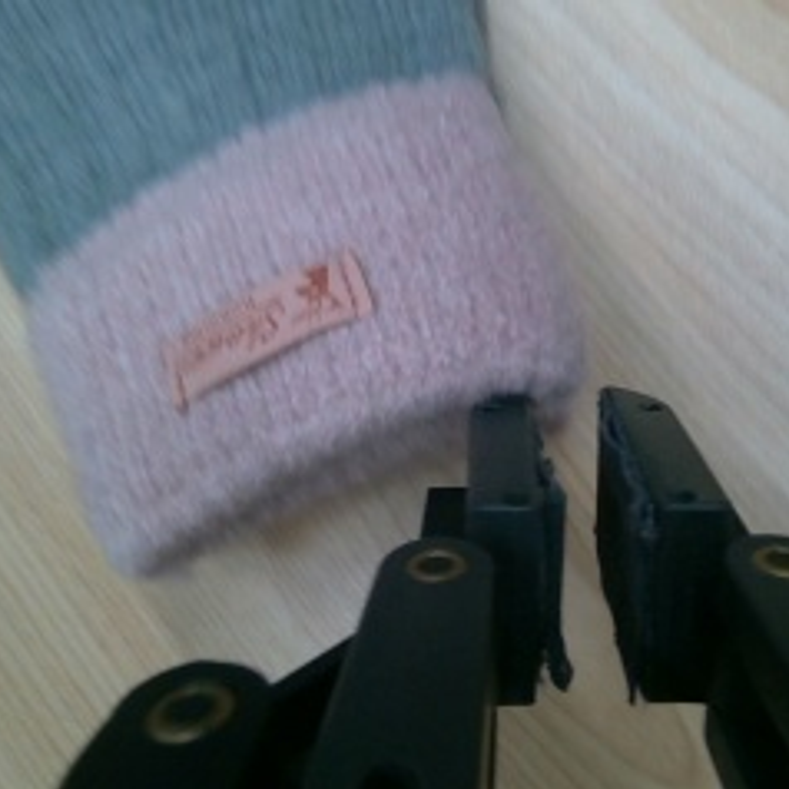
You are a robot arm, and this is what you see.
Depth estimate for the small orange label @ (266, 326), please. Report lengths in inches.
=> approximately 4.0 inches
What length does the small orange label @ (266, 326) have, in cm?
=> approximately 3.1 centimetres
